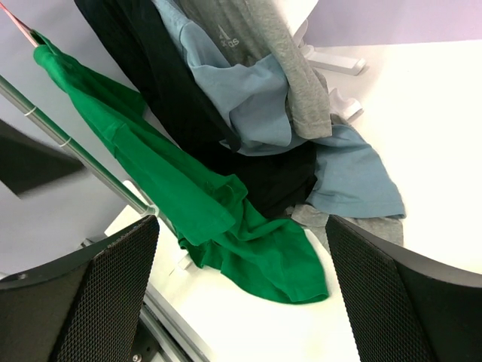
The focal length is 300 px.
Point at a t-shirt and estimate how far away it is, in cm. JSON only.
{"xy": [268, 256], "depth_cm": 44.0}
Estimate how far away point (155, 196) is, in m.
0.350
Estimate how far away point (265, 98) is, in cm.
37.3
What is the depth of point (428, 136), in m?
0.467
